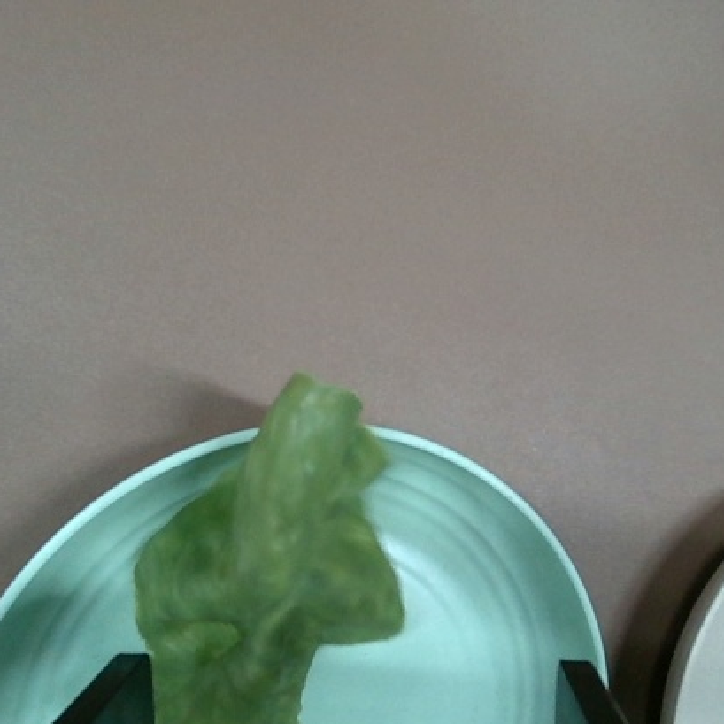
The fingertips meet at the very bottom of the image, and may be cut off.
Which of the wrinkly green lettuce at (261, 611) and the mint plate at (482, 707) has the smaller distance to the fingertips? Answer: The wrinkly green lettuce
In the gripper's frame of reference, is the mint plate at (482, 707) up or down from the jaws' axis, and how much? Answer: Down 38 mm
